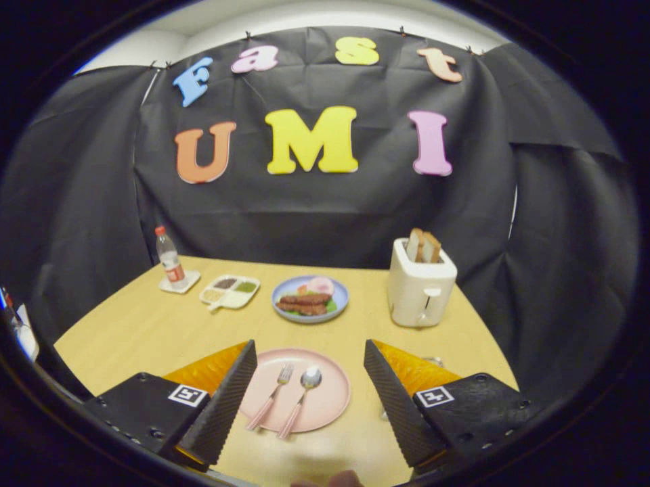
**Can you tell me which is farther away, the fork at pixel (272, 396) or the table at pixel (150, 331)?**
the table

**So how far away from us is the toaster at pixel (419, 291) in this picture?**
~16.1 inches

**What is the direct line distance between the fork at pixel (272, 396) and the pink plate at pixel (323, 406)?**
~3.4 inches

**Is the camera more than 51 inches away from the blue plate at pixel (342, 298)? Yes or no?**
no

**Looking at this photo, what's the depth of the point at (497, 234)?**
~28.0 inches

